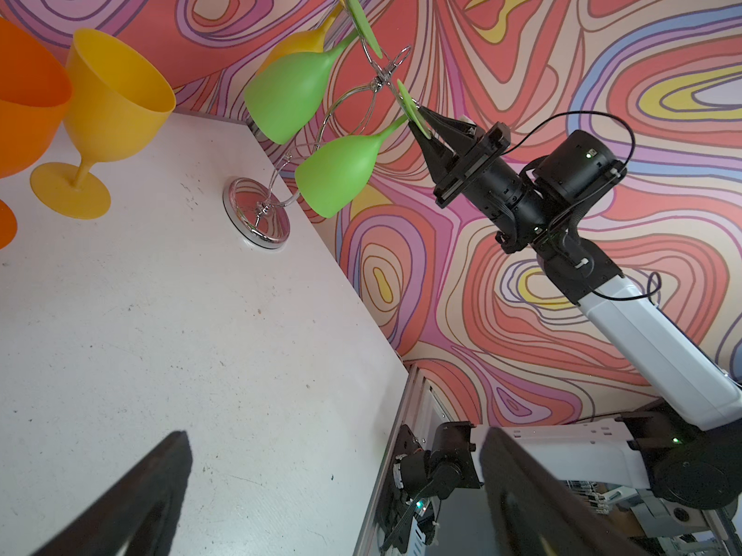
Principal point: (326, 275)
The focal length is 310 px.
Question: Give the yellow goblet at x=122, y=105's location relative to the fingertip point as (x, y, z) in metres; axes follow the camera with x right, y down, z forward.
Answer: (-0.181, -0.187, 0.177)

